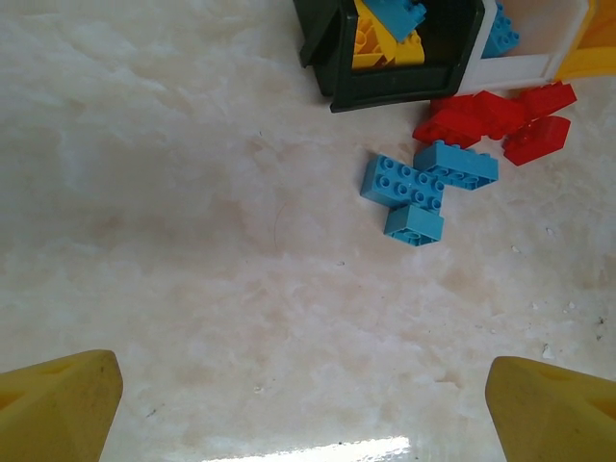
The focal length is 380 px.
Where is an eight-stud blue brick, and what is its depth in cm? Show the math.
Location: (395, 185)
Endpoints: (365, 173), (441, 203)
Size in the image = sqrt((441 - 365)^2 + (203 - 173)^2) = 82 px
True size ≈ 6.6 cm
Distance from the camera = focal length * true size / size in the image = 380 * 6.6 / 82 = 30.6 cm
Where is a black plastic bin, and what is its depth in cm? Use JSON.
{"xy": [448, 31], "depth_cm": 30.3}
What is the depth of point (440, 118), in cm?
30.8
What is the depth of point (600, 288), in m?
0.38
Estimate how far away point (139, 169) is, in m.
0.26
